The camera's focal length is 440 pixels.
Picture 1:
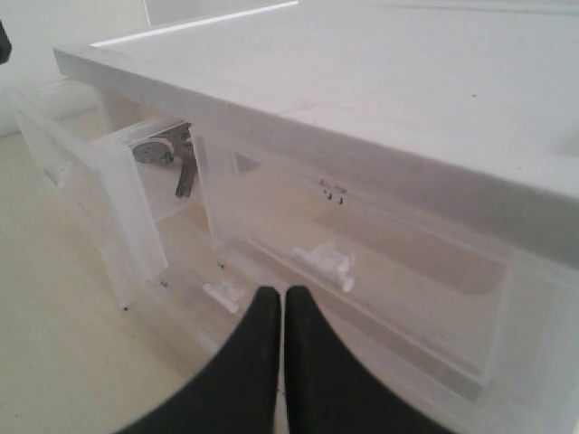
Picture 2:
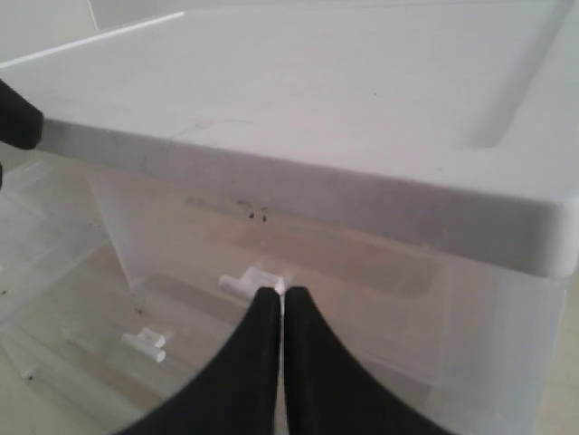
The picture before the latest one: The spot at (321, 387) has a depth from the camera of 7.1 centimetres.
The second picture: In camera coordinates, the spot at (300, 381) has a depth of 7.6 centimetres.
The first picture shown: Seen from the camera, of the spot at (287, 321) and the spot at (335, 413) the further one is the spot at (287, 321).
